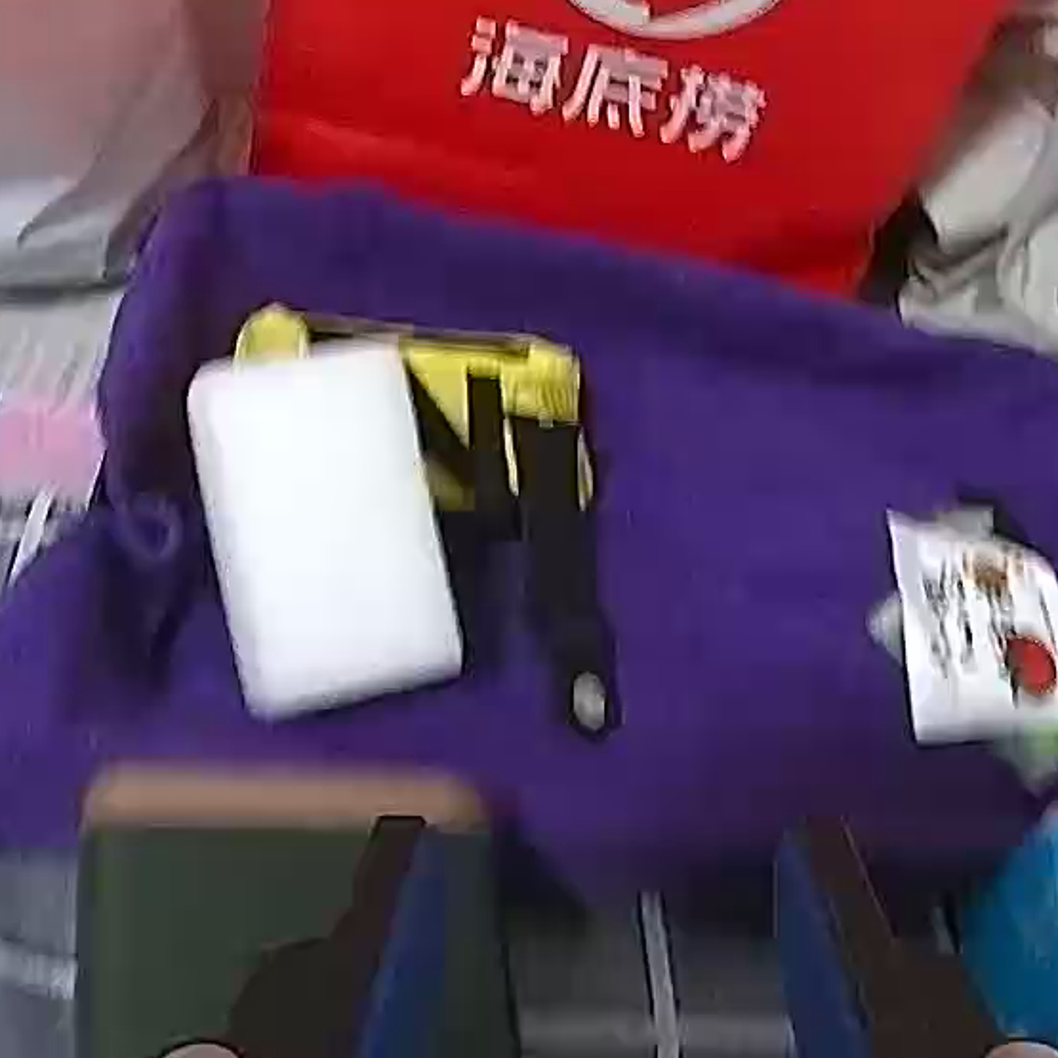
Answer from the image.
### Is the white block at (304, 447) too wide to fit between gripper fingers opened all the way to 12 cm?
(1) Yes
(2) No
(2)

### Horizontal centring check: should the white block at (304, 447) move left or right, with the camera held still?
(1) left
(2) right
(2)

